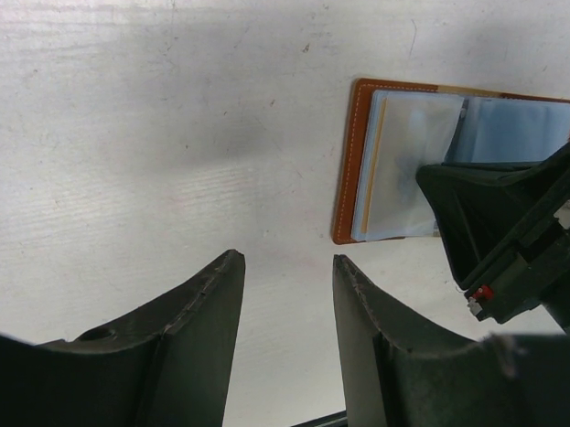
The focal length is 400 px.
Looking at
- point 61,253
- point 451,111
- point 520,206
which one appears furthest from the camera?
point 451,111

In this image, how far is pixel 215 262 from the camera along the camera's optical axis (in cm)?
12.9

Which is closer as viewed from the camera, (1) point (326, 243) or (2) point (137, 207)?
(2) point (137, 207)

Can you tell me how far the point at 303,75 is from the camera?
218 mm

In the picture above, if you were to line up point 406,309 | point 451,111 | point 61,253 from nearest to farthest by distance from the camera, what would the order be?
1. point 406,309
2. point 61,253
3. point 451,111

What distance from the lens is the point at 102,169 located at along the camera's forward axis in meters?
0.211

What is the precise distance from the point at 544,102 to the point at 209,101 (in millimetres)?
222

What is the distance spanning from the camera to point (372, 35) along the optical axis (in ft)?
0.720

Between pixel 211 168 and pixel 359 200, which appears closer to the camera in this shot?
pixel 211 168

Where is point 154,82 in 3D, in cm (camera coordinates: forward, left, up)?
(20.1, 6.6, 6.6)

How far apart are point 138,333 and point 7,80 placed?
0.171 m

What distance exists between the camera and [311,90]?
22.3 cm

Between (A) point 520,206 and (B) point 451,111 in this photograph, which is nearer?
(A) point 520,206

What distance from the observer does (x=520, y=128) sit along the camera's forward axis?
0.256 m

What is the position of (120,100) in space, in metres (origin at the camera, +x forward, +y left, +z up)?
(0.200, 0.082, 0.057)

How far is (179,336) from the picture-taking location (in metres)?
0.075

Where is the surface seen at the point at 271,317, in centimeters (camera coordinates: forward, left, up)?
(27.8, 0.9, -7.3)

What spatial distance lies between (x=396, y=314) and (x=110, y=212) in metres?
0.183

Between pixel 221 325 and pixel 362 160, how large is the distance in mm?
163

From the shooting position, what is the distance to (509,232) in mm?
167

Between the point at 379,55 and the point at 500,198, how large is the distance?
105mm

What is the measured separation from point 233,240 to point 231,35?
0.116 metres

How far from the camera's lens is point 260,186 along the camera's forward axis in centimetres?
23.7
